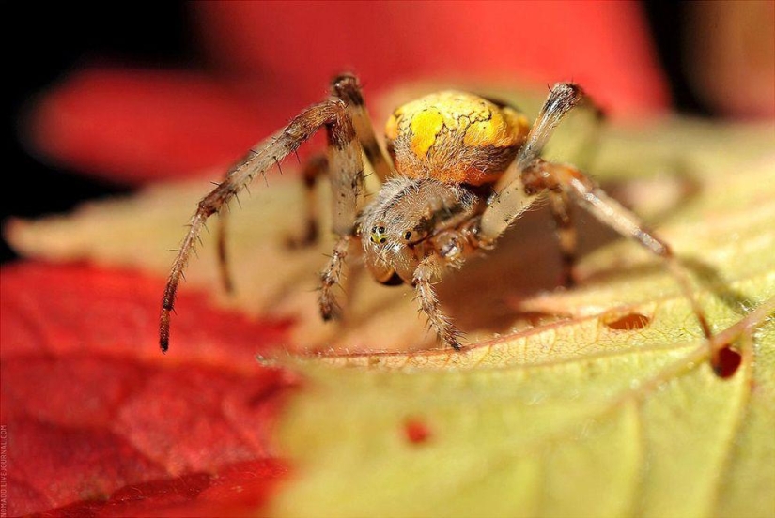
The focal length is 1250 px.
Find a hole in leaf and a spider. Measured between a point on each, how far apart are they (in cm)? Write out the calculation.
Hole in leaf: pixel (627, 322), depth ≈ 5.2 cm
Spider: pixel (426, 190), depth ≈ 5.9 cm
Offset in the image plane ≈ 1.0 cm
Depth offset = 5.9 − 5.2 = 0.7 cm
Distance = √(offset in the image plane² + depth offset²) = √(1.0² + 0.7²) = 1.2 cm
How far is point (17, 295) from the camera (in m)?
0.060
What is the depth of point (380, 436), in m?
0.043
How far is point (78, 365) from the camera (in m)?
0.056
